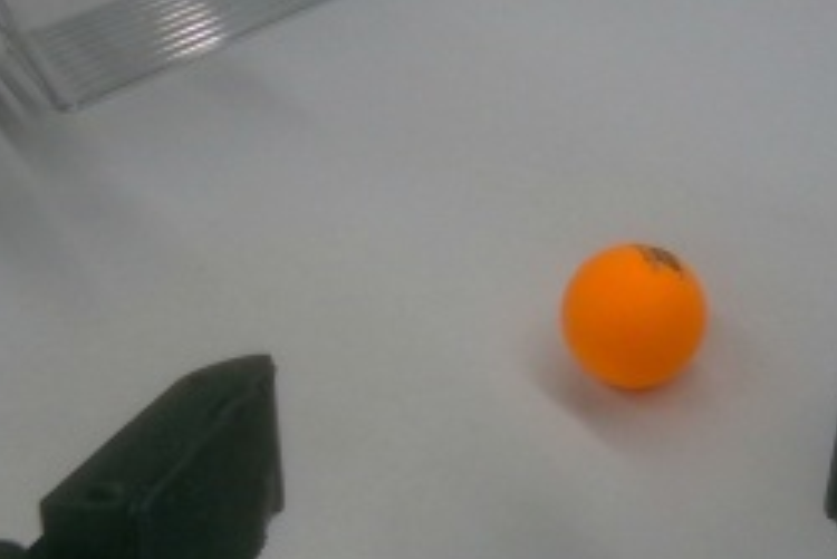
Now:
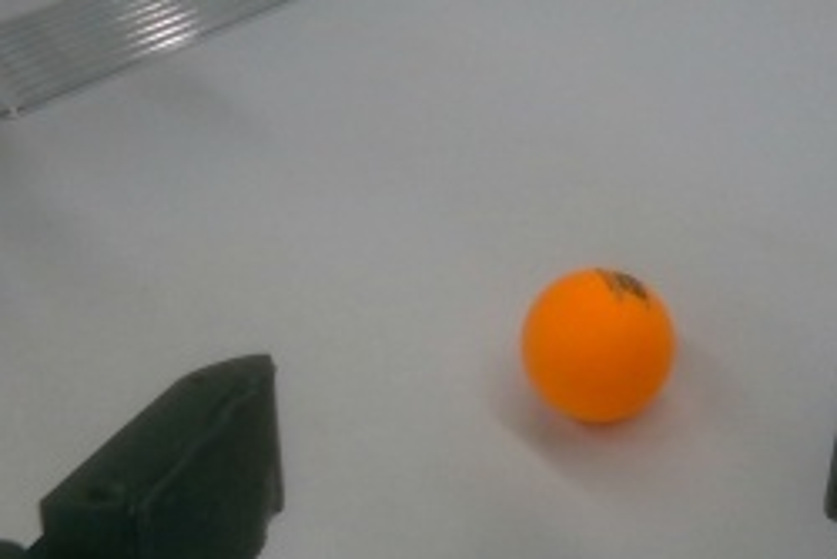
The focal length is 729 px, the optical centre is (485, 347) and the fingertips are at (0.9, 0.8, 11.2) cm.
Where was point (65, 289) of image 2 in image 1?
[127, 269]
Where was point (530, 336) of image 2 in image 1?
[570, 307]
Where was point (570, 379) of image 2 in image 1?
[607, 348]
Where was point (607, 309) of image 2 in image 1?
[643, 282]
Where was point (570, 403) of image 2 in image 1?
[606, 370]
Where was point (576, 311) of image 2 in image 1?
[614, 284]
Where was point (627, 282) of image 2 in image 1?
[663, 256]
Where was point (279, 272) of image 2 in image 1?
[328, 255]
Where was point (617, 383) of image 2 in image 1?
[651, 352]
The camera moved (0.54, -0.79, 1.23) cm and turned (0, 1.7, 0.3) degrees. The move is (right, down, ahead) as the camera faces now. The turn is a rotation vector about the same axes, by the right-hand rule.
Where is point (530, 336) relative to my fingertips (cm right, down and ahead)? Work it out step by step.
Same point in image 1: (570, 307)
Lens distortion: small
Without the rotation = (570, 307) rotated by (0, -1.7, -0.3) degrees = (548, 307)
Disparity in y = 307 − 336 = -29 px
Pixels from centre = 307 − 347 = -40 px
Depth = (focal length × move down − pixels from centre × move ahead) / disparity = (729 × (-0.79) − (-40) × 1.23) / (-29) = (-575.91 − (-49.2)) / (-29) = -526.71 / (-29) = 18.2 cm
Right of the camera = (x − centre x) × depth / focal length = (530 − 485) × 18.2 / 729 = 1.1 cm
Down from the camera = (y − centre y) × depth / focal length = (336 − 347) × 18.2 / 729 = -0.3 cm
Offset = (right, down, depth) − fingertips = (1.1, -0.3, 18.2) − (0.9, 0.8, 11.2) = (0.2, -1.1, 7.0) cm
If I closed now, would that point be between the fingertips? no
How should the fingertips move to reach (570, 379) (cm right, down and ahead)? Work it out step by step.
Same point in image 1: (607, 348)
Lens distortion: small
Without the rotation = (607, 348) rotated by (0, -1.7, -0.3) degrees = (585, 347)
Disparity in y = 347 − 379 = -32 px
Pixels from centre = 347 − 347 = 0 px
Depth = (focal length × move down − pixels from centre × move ahead) / disparity = (729 × (-0.79) − 0 × 1.23) / (-32) = (-575.91 − 0) / (-32) = -575.91 / (-32) = 18.0 cm
Right of the camera = (x − centre x) × depth / focal length = (570 − 485) × 18.0 / 729 = 2.1 cm
Down from the camera = (y − centre y) × depth / focal length = (379 − 347) × 18.0 / 729 = 0.8 cm
Offset = (right, down, depth) − fingertips = (2.1, 0.8, 18.0) − (0.9, 0.8, 11.2) = (1.2, 0.0, 6.8) cm
If I closed now, would that point be between the fingertips? no
